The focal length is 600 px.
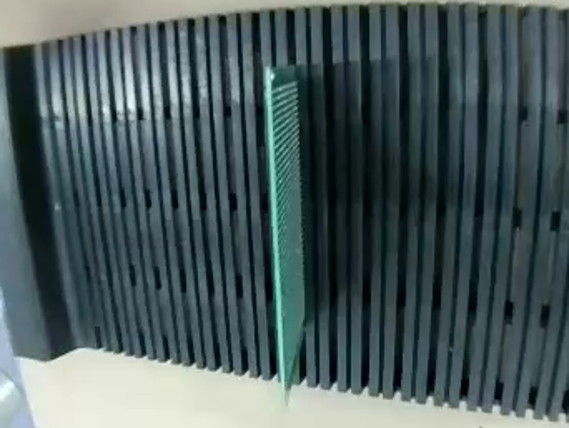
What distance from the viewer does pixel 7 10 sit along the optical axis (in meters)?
0.328

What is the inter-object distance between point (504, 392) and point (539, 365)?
2.0cm

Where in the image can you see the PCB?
(286, 223)

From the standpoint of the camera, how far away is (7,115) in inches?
11.35

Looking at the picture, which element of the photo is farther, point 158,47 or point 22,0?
point 22,0

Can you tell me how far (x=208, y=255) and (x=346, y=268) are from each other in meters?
0.069

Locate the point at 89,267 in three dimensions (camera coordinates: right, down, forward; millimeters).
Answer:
(-108, 28, 322)

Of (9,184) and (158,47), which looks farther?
(9,184)

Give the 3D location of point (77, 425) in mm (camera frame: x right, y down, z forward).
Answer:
(-146, 144, 385)

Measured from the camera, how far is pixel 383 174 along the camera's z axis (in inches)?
9.87

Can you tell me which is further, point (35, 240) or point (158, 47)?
point (35, 240)

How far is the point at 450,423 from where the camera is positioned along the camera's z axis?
270mm

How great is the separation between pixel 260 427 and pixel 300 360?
62 mm

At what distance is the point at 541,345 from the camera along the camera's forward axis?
0.242m

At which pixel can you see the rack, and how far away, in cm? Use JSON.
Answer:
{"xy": [551, 214], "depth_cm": 22.6}

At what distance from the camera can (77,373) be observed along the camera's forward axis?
1.211ft

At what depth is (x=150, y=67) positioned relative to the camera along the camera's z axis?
10.91 inches

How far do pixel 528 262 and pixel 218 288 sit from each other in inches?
5.72

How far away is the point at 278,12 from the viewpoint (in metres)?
0.249
